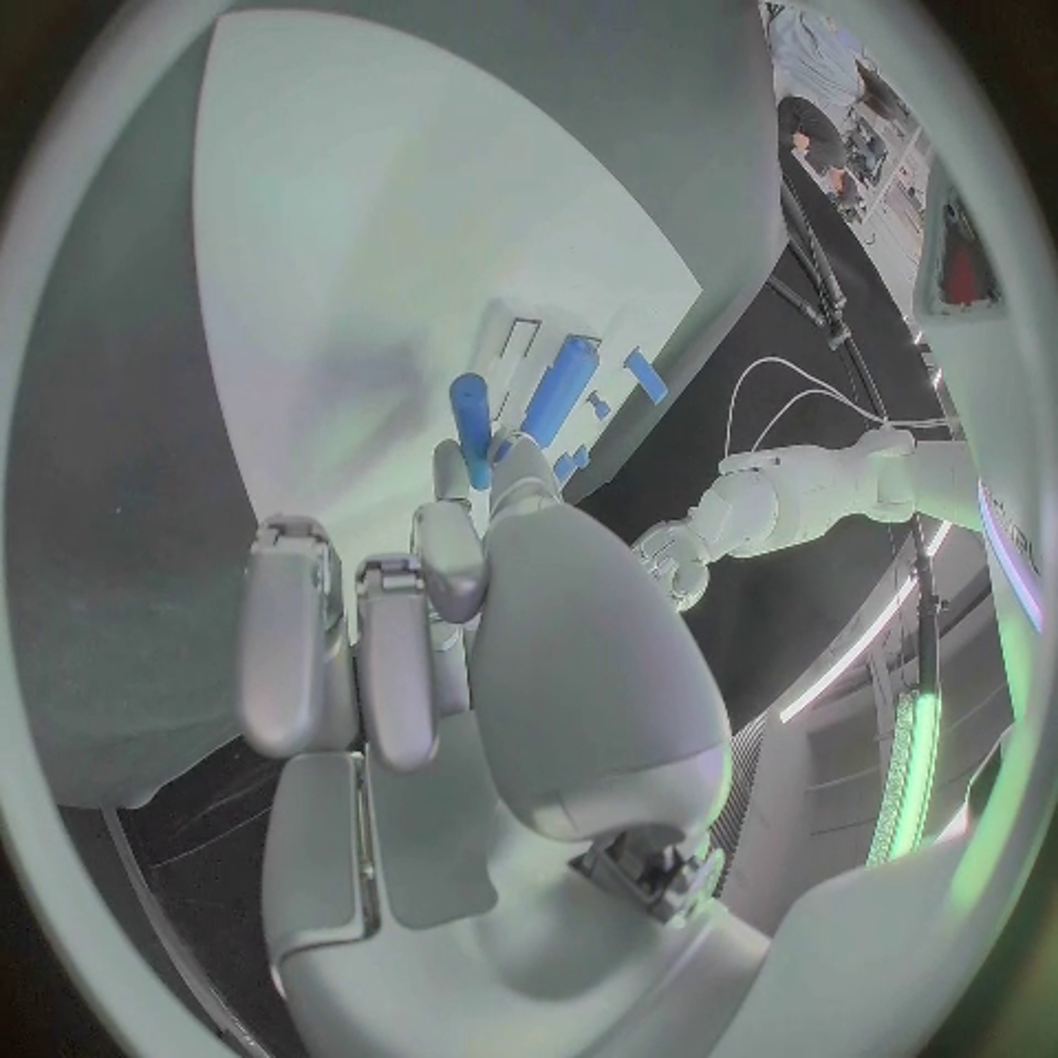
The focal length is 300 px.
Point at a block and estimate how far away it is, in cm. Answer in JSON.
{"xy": [554, 391], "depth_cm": 16.0}
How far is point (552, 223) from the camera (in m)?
0.10
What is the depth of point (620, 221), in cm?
12.1
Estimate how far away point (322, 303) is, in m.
0.07
